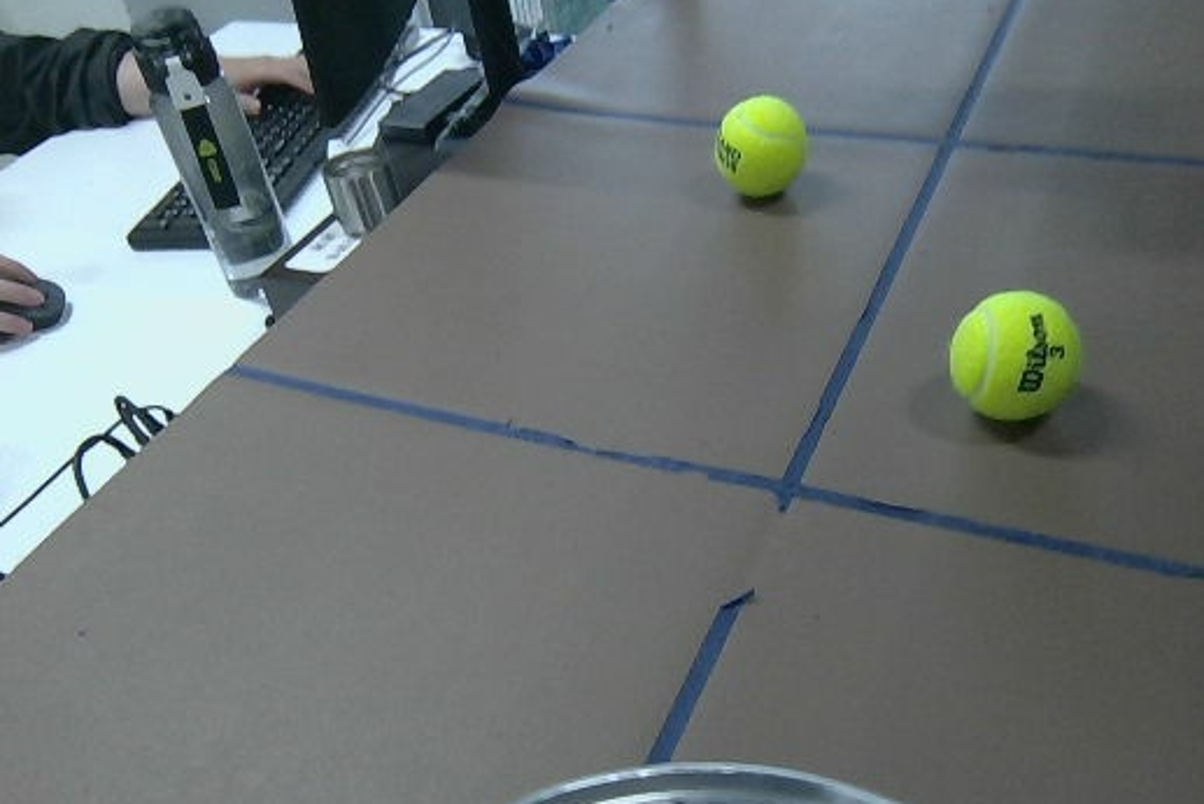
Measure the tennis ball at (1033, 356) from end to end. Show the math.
True size ≈ 6.6 cm
Edges: (951, 356), (1081, 356)
Apparent size = 1081 − 951 = 130 px
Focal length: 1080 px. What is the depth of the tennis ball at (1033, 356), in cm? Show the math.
Distance = focal length × true size / apparent size = 1080 × 6.6 / 130 = 54.8 cm
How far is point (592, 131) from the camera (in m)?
0.93
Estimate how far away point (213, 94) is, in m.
0.89
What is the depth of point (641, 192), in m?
0.85
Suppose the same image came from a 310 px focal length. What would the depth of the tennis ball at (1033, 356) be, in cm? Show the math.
Distance = focal length × true size / apparent size = 310 × 6.6 / 130 = 15.7 cm
